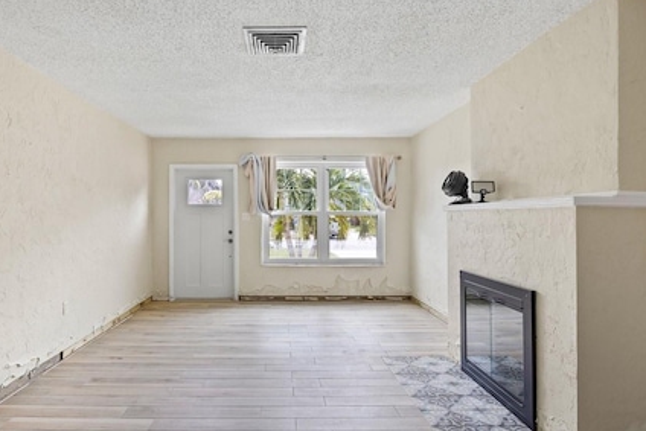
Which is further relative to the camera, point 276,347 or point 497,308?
point 276,347

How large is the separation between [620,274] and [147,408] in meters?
2.75

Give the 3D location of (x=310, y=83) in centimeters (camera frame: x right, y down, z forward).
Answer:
(-12, -110, 349)

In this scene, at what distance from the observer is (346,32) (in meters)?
2.56

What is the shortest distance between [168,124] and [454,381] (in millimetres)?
3986

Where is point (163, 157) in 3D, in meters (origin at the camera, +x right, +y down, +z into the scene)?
(-2.29, -0.83, 5.84)

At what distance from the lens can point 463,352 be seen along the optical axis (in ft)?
11.2

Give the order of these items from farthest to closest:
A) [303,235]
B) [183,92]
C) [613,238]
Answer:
[303,235] → [183,92] → [613,238]

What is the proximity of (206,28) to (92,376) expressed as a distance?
2632 millimetres

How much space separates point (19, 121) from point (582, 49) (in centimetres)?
359

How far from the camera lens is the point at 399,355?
3745 mm

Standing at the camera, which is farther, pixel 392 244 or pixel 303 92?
pixel 392 244

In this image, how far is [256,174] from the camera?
5857 mm

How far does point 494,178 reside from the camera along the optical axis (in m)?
3.26

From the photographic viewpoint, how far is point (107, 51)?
268cm

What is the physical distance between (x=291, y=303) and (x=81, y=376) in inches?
120

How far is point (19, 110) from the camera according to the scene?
2.83 metres

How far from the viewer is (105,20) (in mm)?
2267

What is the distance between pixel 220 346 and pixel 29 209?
1.98 meters

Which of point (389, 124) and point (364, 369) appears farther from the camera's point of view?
point (389, 124)

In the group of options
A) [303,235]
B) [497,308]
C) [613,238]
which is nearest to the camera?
[613,238]

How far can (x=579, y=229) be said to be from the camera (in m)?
2.20

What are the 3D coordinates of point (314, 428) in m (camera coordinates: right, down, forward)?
(-0.06, 1.22, 2.45)
